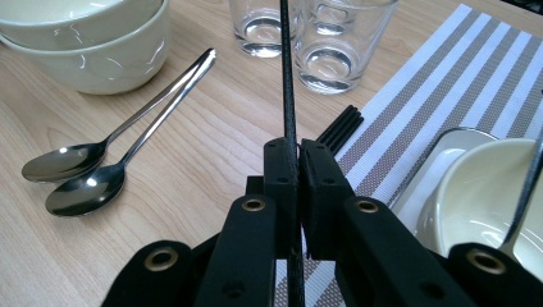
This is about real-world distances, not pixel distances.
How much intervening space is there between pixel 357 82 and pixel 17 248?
27.7 centimetres

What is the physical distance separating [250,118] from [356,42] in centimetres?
10.0

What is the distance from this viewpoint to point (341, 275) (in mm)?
77

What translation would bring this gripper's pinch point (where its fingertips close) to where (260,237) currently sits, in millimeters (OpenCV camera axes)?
(-11, 12, -52)

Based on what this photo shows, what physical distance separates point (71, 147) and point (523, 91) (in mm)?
393

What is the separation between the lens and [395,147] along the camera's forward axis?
8.69 inches

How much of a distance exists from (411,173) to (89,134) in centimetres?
25.3

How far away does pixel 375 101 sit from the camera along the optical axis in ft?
0.809

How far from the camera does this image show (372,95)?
25.1 cm

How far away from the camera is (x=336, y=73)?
0.228 m

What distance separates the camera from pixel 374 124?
23.3 cm

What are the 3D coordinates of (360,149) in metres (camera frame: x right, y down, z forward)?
(0.071, -0.003, 0.219)

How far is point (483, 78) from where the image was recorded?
26.7 cm

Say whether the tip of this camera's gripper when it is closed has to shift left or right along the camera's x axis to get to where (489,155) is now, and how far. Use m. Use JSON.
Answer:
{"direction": "right", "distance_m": 0.104}

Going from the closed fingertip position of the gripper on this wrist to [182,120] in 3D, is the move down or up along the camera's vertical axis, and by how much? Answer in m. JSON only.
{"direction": "up", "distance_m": 0.033}

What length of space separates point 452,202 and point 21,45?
0.928 feet

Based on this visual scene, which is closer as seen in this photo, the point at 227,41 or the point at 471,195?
the point at 471,195

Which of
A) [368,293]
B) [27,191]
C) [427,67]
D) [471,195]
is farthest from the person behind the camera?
[427,67]

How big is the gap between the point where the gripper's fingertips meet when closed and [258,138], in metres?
0.113

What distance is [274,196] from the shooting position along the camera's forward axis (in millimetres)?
79

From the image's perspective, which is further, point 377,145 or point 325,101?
point 325,101

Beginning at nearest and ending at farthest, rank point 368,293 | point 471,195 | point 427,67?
point 368,293
point 471,195
point 427,67

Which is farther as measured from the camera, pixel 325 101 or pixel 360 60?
pixel 325 101

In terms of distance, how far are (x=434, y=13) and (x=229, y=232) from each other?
378 millimetres

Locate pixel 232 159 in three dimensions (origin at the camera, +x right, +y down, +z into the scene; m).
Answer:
(-0.029, 0.004, 0.212)

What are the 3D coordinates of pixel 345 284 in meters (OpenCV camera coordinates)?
(0.020, 0.035, 0.073)

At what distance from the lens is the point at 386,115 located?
0.238m
